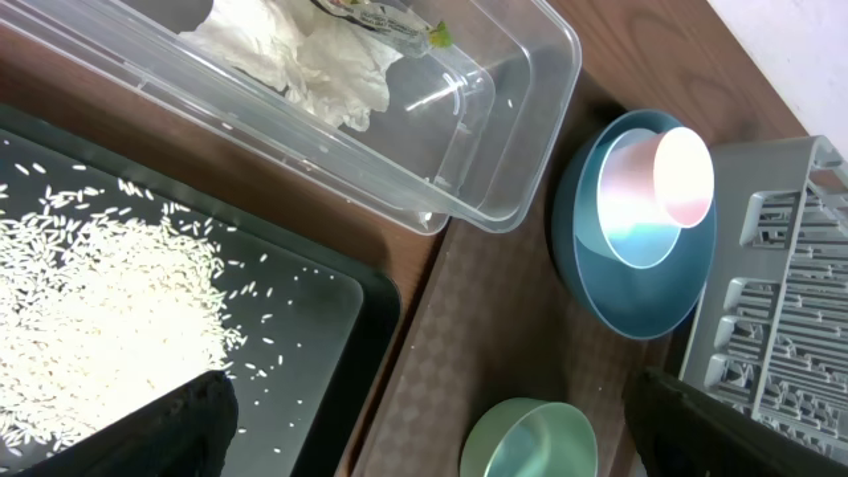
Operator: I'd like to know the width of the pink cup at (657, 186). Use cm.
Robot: 6.4 cm
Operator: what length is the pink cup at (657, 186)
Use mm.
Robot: 90 mm
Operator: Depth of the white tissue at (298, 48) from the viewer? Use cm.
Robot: 23.7 cm
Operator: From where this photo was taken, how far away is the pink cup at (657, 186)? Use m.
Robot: 0.310 m
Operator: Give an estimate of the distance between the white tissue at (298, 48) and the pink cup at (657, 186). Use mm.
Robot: 258 mm
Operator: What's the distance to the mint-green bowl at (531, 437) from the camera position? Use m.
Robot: 0.374 m
